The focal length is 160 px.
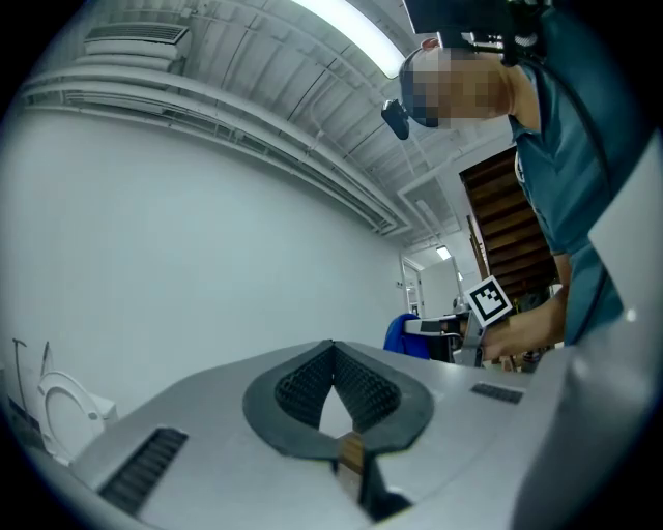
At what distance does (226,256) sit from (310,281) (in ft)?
2.258

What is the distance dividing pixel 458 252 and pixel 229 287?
460.4cm

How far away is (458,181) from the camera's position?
1491 millimetres

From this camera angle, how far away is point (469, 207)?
6.044ft

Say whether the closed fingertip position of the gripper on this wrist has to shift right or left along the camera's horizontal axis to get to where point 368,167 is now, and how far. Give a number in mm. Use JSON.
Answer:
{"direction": "right", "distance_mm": 421}

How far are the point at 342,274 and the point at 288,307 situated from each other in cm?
68.8

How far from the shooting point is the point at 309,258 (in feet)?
4.564

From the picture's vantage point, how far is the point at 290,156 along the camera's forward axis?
1.313 m

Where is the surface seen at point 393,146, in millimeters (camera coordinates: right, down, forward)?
(654, -1272, 1391)

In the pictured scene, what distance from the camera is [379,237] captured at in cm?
240.9

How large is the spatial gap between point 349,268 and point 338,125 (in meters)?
1.492

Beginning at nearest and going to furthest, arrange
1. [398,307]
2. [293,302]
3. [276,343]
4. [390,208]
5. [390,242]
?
1. [276,343]
2. [293,302]
3. [390,208]
4. [398,307]
5. [390,242]

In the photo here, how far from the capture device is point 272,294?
1.087m

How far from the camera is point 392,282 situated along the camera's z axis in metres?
2.306

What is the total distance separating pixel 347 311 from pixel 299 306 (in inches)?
21.41

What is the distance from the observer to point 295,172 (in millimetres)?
1330

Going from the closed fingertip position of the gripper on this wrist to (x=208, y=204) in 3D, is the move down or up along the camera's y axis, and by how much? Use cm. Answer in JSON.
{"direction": "up", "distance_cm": 48.3}

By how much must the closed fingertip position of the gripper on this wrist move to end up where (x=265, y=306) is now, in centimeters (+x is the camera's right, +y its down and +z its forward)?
(-47.5, 24.8, 91.8)

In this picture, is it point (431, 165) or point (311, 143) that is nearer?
point (311, 143)

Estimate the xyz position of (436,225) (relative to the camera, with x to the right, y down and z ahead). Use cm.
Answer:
(171.0, -64.1, 225.5)

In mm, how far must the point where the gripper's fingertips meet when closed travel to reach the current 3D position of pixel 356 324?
1592

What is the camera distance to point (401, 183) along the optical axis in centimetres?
186.1

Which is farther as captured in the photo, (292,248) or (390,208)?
(390,208)

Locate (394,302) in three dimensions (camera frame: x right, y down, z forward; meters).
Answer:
(0.914, 0.575, 2.193)

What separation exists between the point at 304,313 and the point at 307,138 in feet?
4.647

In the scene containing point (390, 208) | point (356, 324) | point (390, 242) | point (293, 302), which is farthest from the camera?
point (390, 242)

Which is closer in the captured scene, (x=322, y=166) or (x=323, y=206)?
(x=322, y=166)
